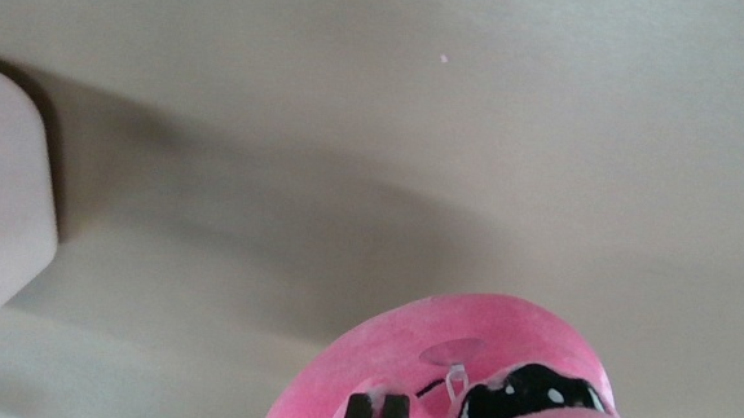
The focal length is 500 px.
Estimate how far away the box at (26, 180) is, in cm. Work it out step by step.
Actual size: about 16.2 cm
Endpoints: (26, 92), (26, 284)
Size in pixels = 284 - 92 = 192 px
Distance = focal length * actual size / size in pixels = 500 * 16.2 / 192 = 42.2 cm
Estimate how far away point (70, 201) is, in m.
0.46
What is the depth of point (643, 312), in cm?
44.9
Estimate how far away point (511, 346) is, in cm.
16.1
